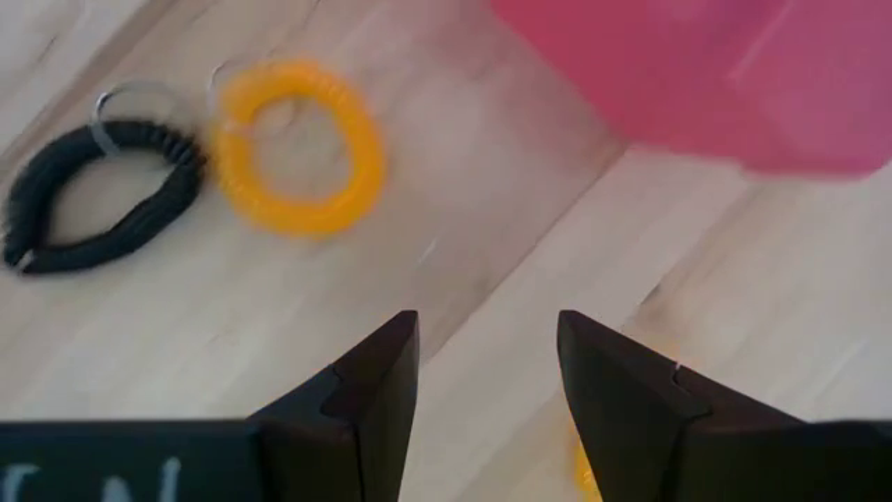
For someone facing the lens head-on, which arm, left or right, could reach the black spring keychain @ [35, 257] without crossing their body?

right

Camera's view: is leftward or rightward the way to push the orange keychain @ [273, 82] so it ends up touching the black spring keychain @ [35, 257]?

leftward

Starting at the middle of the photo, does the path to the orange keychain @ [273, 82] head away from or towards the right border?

away from

